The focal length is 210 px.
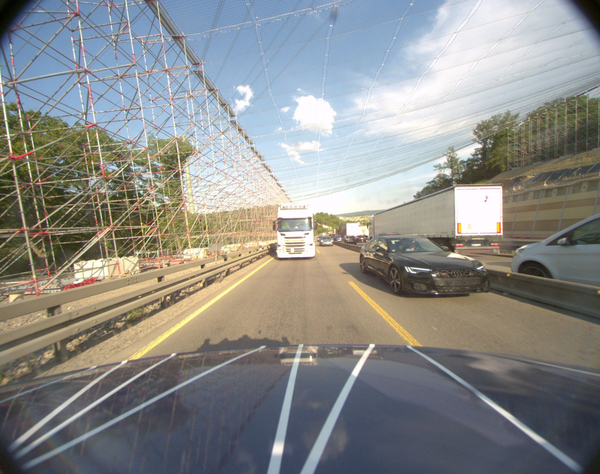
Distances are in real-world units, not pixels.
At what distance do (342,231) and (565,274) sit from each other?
49.5 metres

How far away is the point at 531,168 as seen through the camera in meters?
68.7

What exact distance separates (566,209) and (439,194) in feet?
183

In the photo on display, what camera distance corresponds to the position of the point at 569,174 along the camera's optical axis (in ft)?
168

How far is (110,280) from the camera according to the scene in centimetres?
867

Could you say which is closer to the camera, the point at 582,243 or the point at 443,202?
the point at 582,243

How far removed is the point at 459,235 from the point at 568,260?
7.99 meters

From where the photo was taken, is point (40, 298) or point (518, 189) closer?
point (40, 298)

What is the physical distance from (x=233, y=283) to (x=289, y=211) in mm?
6696

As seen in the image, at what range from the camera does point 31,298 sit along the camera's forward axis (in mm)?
7329

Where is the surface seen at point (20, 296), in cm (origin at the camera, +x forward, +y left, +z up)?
(614, 817, -165)

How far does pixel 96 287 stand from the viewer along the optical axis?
8.61 m

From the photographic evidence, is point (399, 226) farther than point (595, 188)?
No

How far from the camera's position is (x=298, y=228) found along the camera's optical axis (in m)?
15.3

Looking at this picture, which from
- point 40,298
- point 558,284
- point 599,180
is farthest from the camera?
point 599,180

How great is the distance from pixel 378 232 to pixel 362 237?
14434 millimetres

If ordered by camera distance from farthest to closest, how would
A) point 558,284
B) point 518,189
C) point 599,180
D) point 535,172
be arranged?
point 535,172
point 518,189
point 599,180
point 558,284

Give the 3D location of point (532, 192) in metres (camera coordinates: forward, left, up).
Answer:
(51.17, -56.18, 11.37)

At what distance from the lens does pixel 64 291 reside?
7.05m

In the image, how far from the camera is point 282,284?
737cm

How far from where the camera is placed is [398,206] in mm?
18968

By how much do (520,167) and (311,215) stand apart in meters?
99.1

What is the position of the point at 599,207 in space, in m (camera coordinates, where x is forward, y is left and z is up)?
(38.81, -54.90, 5.91)
